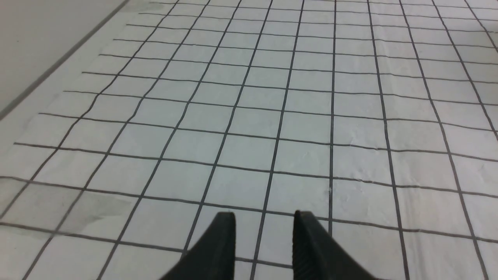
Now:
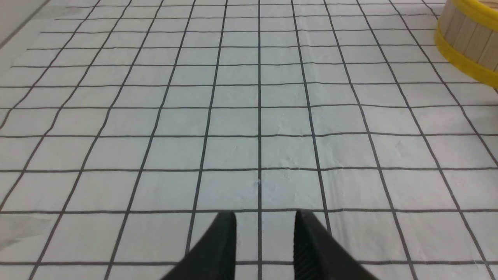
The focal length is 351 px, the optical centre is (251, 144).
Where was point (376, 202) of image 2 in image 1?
[455, 226]
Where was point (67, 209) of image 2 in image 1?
[145, 194]
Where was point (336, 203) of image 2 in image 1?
[412, 222]
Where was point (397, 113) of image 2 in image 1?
[480, 136]
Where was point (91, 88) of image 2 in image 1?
[171, 81]
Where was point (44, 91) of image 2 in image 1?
[128, 80]
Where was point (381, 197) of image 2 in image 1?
[460, 222]
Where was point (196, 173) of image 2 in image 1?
[267, 174]
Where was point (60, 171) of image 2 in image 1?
[141, 157]
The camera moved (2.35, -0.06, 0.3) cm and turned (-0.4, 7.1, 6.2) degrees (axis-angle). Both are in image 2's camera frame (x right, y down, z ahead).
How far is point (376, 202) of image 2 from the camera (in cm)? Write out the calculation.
Same point in image 1: (455, 226)
Lens distortion: small
With the camera's turn undone = (455, 226) rotated by (0.4, -7.1, -6.2) degrees = (407, 200)
Parallax in x = 407 - 376 = 31 px
Pixels from centre = 407 - 251 = 156 px
Depth = (focal length · move right - pixels from centre · move ahead) / parallax = (351 · 2.35 - 156 · 0.3) / 31 = (824.85 - 46.8) / 31 = 778.05 / 31 = 25.1 cm
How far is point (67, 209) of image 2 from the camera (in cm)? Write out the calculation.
Same point in image 1: (145, 194)
Lens distortion: small
With the camera's turn undone = (145, 194) rotated by (0.4, -7.1, -6.2) degrees = (102, 208)
Parallax in x = 102 - 67 = 35 px
Pixels from centre = 102 - 251 = -149 px
Depth = (focal length · move right - pixels from centre · move ahead) / parallax = (351 · 2.35 - (-149) · 0.3) / 35 = (824.85 - (-44.7)) / 35 = 869.55 / 35 = 24.8 cm
